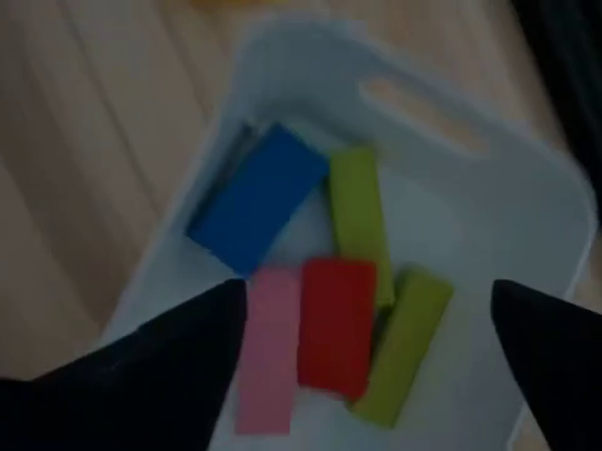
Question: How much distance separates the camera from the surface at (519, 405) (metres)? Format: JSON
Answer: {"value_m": 0.130}

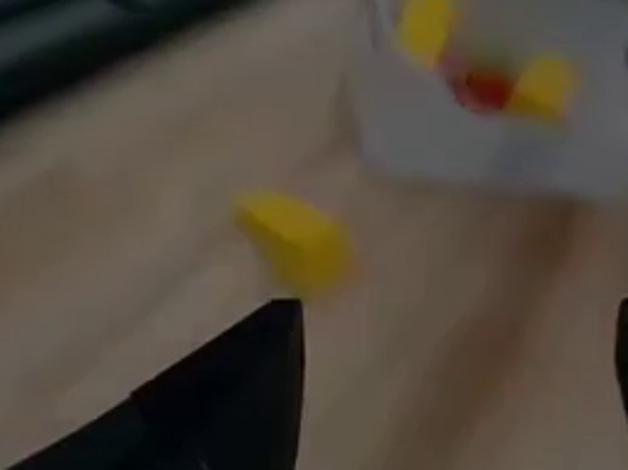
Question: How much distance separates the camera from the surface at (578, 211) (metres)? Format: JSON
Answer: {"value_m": 0.472}

